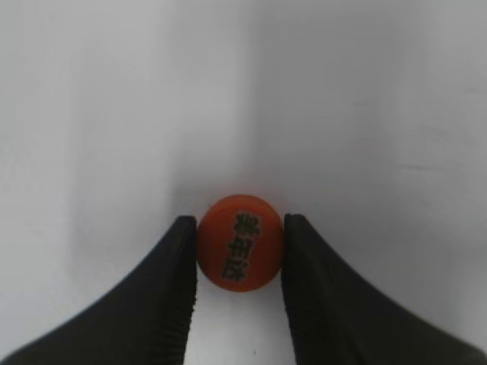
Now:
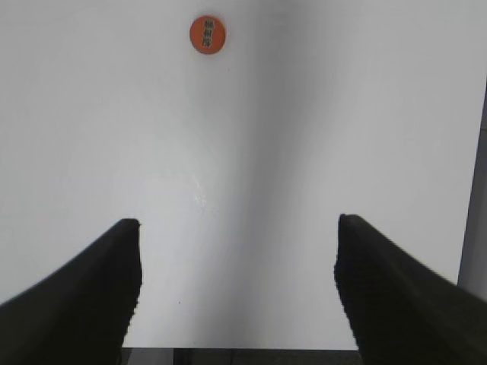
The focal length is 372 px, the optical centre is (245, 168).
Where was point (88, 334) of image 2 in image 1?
on the gripper
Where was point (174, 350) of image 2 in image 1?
out of view
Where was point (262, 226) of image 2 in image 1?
out of view
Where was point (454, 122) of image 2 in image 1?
out of view
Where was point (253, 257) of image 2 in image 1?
out of view
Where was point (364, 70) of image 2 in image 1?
out of view
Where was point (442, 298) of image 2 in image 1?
on the gripper
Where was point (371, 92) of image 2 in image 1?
out of view
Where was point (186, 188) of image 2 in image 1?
out of view
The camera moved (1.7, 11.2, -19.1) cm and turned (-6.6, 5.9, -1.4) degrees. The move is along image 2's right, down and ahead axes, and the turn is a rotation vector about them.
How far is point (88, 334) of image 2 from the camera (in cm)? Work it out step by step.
Same point in image 1: it moves with the camera, so can't triangulate
Depth by eye ≈ 8.1 cm
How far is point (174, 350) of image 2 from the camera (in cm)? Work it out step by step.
Same point in image 1: out of view, so can't triangulate
Depth by eye ≈ 35.4 cm
